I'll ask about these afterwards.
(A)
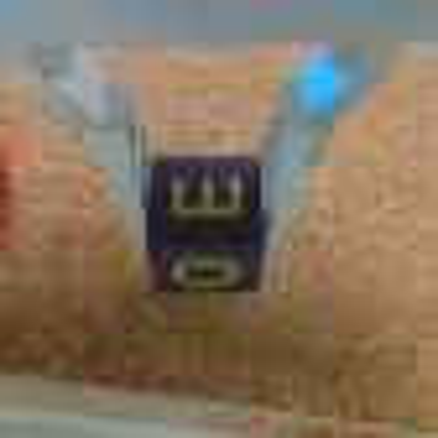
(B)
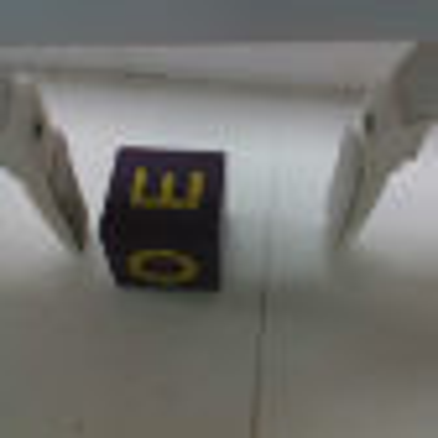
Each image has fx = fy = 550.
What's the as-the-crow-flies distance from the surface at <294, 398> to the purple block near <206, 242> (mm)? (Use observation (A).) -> 74 mm
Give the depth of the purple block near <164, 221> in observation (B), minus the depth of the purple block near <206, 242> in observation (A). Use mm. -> -25 mm
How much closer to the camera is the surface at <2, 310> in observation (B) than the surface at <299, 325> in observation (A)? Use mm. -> 46 mm
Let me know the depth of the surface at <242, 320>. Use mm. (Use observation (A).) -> 222 mm
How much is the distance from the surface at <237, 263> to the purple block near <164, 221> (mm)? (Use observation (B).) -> 43 mm
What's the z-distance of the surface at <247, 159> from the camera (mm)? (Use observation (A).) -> 188 mm
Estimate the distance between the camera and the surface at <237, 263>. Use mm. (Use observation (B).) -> 189 mm
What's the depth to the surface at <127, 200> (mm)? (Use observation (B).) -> 157 mm
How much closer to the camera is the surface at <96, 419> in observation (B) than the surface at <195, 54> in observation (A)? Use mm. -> 147 mm
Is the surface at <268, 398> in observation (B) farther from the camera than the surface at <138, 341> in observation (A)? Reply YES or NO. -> NO
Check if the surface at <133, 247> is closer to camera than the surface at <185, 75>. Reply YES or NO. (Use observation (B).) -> YES
